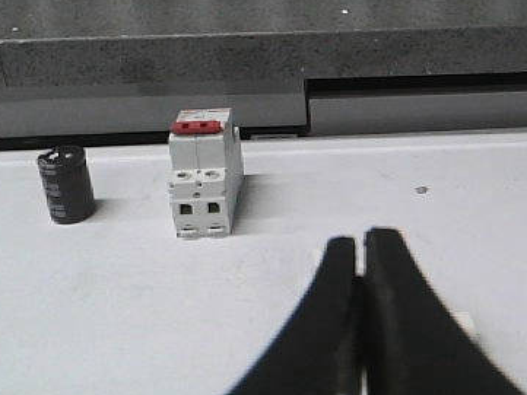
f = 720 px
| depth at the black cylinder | 47 centimetres |
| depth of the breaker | 45 centimetres |
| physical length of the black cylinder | 5 centimetres |
